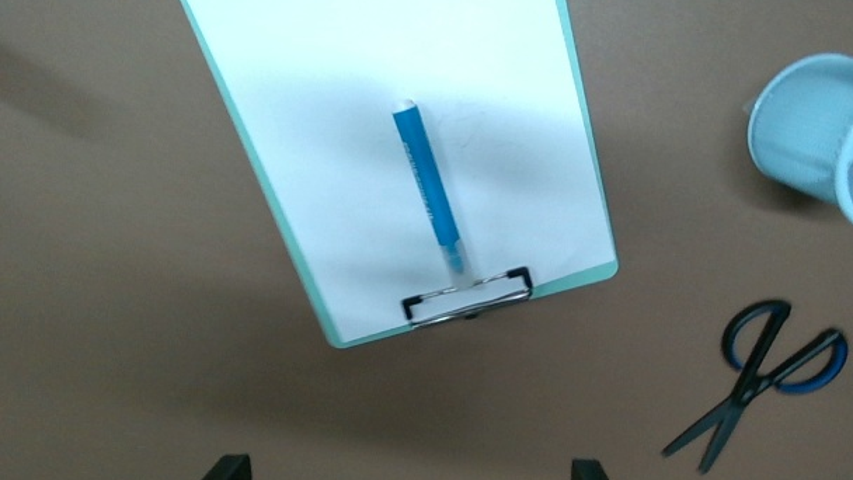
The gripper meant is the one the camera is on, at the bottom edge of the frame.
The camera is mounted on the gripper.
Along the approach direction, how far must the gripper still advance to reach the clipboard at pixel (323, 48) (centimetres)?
19.6 centimetres
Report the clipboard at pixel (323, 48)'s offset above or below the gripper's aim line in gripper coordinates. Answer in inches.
Up: 7.1 inches
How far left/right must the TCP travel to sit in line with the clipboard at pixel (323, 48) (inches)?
Left: 2.7 inches
